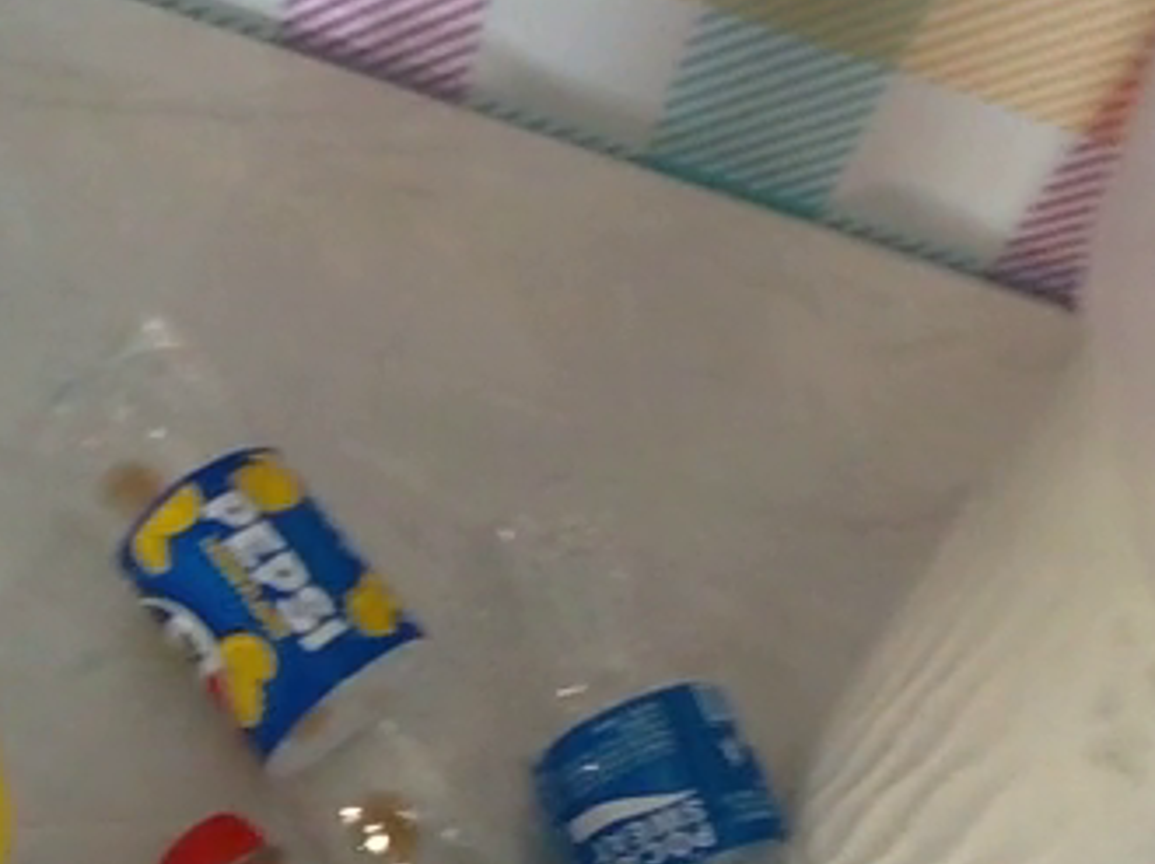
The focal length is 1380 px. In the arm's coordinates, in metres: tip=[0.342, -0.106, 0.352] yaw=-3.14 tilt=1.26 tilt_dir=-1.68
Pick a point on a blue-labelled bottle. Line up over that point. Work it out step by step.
Blue-labelled bottle: pixel (659, 792)
Where the gripper would land: below the picture
Offset right in the picture ≈ 0.082 m
Offset up in the picture ≈ 0.117 m
Picture right, in the arm's axes = (cos(yaw), sin(yaw)) = (cos(-3.14), sin(-3.14)) = (-1.000, -0.002)
Picture up, in the arm's axes = (-sin(yaw), cos(yaw)) = (0.002, -1.000)
Move = offset right · picture right + offset up · picture up = 0.082 · (-1.000, -0.002) + 0.117 · (0.002, -1.000) = (-0.082, -0.117) m
New position = tip + move = (0.342, -0.106) + (-0.082, -0.117) = (0.260, -0.223) m
Distance to move = √((-0.082)² + (-0.117)²) = 0.143 m
Lined up to begin with (within 0.02 m)? 0.143 ≥ 0.02, so no
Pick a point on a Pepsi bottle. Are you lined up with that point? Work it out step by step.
Pepsi bottle: pixel (264, 603)
Where the gripper would land: below the picture
Offset right in the picture ≈ -0.030 m
Offset up in the picture ≈ 0.157 m
Picture right, in the arm's axes = (cos(yaw), sin(yaw)) = (cos(-3.14), sin(-3.14)) = (-1.000, -0.002)
Picture up, in the arm's axes = (-sin(yaw), cos(yaw)) = (0.002, -1.000)
Move = offset right · picture right + offset up · picture up = -0.030 · (-1.000, -0.002) + 0.157 · (0.002, -1.000) = (0.030, -0.157) m
New position = tip + move = (0.342, -0.106) + (0.030, -0.157) = (0.372, -0.263) m
Distance to move = √(0.030² + (-0.157)²) = 0.160 m
Lined up (within 0.02 m)? 0.160 ≥ 0.02, so no
